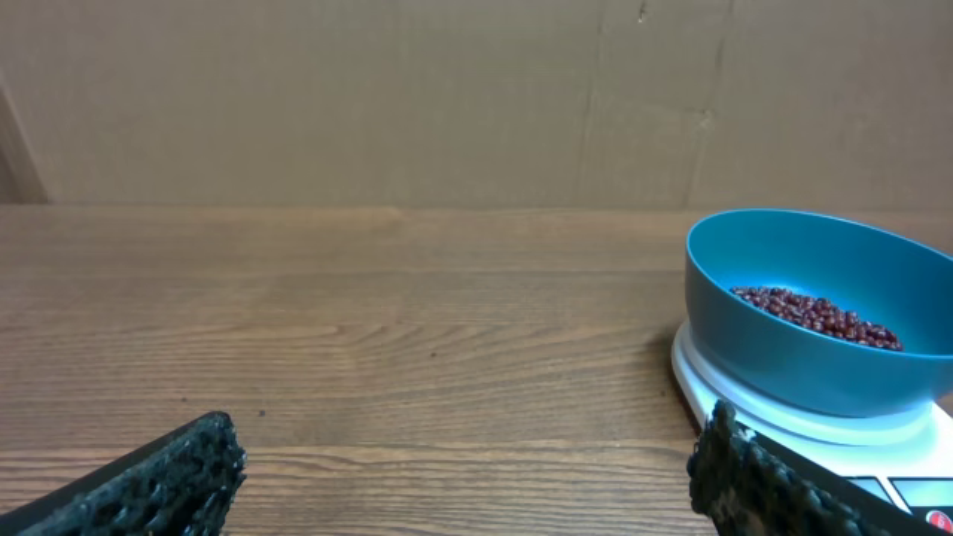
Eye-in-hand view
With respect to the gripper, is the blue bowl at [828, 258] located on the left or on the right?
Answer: I'm going with right.
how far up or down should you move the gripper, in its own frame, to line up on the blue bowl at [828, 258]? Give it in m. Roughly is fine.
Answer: Move 0.08m down.
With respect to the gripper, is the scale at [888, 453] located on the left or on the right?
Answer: I'm going with right.
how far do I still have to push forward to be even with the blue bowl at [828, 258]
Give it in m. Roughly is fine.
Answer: It's 0.25m.
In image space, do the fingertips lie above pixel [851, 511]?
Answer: Yes.
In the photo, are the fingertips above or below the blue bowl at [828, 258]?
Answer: The fingertips appear below the blue bowl at [828, 258] in the photo.
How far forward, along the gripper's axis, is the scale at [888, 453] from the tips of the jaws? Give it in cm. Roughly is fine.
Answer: 13cm ahead.
